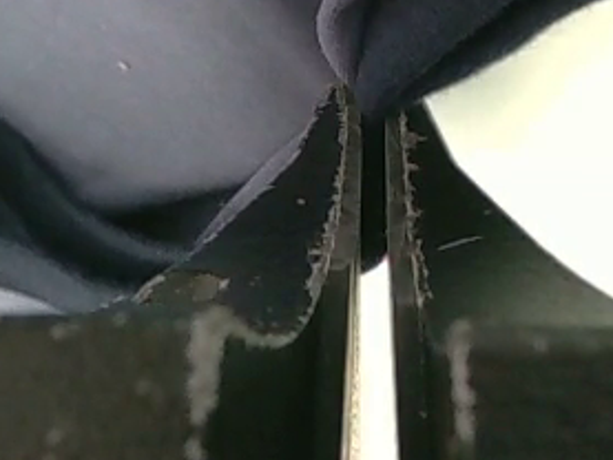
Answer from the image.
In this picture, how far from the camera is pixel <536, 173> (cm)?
18.8 centimeters
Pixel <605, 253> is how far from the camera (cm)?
19.3 centimeters
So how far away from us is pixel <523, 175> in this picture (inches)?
7.5 inches
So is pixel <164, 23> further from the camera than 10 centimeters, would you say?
yep
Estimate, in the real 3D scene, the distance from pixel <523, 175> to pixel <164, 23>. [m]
0.092 meters
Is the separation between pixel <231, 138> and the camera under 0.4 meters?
yep
